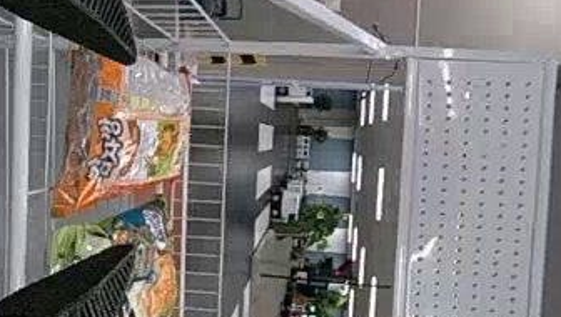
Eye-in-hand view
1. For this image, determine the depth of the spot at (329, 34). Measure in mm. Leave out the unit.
2085
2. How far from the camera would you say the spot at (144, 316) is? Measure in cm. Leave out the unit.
38.6
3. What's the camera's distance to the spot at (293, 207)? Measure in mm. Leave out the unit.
8794
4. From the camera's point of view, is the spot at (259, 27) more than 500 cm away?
No
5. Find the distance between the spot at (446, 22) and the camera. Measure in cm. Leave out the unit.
199.7
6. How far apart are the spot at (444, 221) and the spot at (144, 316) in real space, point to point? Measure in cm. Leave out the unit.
39.2
